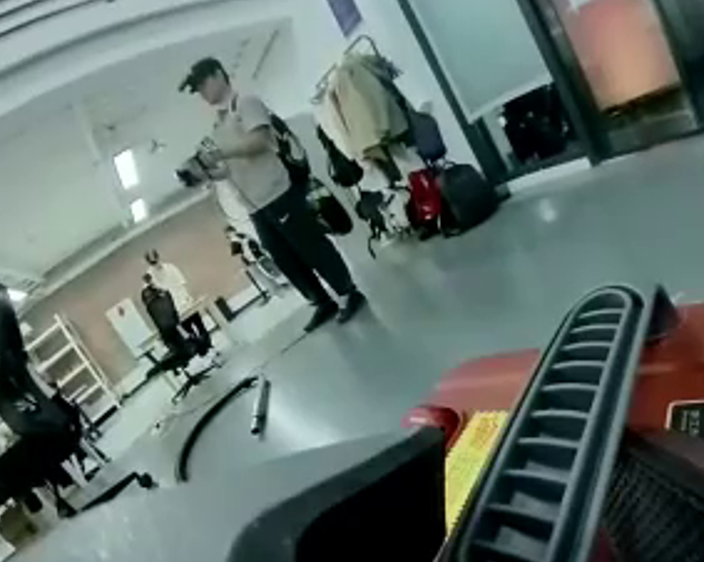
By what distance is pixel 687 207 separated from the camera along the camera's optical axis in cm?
90.4

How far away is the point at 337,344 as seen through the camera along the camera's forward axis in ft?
6.168

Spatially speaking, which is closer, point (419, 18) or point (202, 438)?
point (202, 438)

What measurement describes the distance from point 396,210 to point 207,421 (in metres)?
1.983

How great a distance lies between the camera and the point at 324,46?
3143mm

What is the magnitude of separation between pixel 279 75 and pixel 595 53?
3.403 metres

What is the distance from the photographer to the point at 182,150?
19.139 ft

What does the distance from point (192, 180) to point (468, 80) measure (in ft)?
6.621

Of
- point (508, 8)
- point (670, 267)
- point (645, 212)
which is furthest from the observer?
point (508, 8)

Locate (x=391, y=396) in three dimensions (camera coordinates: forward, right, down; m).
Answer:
(1.128, 0.105, 0.345)

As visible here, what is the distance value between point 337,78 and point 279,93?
1.941 meters

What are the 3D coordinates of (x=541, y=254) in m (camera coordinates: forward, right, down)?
(1.348, 0.732, -0.098)

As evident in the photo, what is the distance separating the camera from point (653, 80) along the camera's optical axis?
4.742 ft

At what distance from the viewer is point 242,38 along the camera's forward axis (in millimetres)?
3429

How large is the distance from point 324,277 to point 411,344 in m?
0.997

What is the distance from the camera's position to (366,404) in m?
1.180

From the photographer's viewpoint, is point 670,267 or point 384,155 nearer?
point 670,267

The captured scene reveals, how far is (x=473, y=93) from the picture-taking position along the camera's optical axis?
2.581 metres

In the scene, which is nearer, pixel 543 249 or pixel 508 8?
pixel 543 249

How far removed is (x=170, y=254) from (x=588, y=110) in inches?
309.00

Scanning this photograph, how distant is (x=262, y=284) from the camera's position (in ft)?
25.504

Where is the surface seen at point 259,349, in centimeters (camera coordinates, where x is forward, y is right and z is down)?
(276.8, -64.1, 46.7)

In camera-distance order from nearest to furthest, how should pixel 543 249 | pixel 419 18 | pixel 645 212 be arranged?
pixel 645 212, pixel 543 249, pixel 419 18
